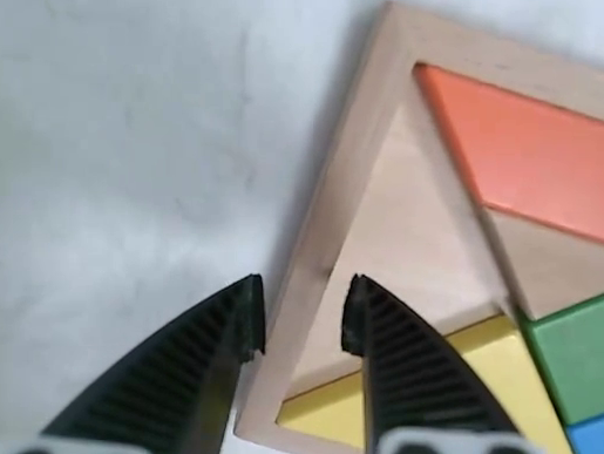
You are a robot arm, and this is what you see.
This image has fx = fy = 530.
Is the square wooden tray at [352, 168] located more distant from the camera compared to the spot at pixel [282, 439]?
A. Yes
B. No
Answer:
B. No
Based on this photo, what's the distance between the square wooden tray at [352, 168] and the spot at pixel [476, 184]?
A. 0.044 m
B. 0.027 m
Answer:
B. 0.027 m
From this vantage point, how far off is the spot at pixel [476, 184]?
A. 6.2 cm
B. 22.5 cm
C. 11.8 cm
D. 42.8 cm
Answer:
C. 11.8 cm
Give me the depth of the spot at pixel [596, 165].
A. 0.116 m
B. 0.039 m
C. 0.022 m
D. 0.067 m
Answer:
A. 0.116 m
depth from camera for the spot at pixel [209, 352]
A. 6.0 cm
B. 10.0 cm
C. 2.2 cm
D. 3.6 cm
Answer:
B. 10.0 cm
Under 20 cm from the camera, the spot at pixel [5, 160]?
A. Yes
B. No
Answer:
A. Yes
